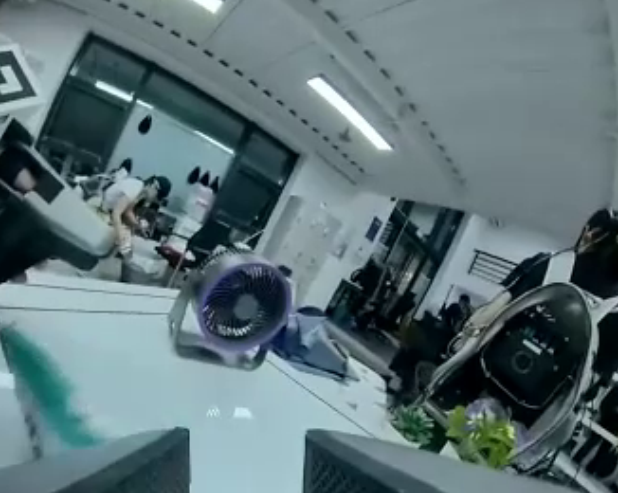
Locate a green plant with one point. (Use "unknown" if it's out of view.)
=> (474, 433)
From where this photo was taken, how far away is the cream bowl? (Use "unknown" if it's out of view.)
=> unknown
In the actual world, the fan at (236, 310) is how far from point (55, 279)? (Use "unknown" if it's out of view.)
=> approximately 1.1 feet
